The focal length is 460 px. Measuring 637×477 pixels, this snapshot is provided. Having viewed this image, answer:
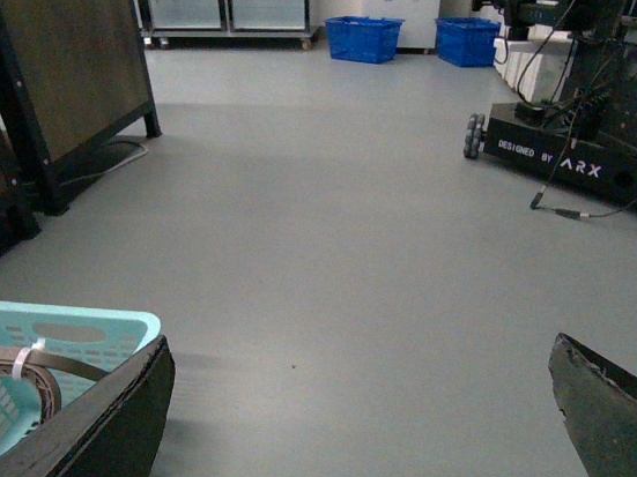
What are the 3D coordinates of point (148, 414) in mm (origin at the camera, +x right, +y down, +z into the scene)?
(-32, 33, 86)

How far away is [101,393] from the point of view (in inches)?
3.02

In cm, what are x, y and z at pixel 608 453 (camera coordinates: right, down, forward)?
(5.1, 3.8, 8.0)

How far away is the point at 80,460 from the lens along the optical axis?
69mm

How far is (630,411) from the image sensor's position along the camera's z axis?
0.250 feet

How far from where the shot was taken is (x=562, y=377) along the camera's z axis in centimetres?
9.6

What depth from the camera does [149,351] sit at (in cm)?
9.0

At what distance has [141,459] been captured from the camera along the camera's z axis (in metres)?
0.082

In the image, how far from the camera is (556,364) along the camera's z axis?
97mm

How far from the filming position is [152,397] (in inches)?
3.44

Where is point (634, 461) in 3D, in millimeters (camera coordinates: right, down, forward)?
(53, 37, 76)

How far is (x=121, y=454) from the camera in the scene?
0.077m
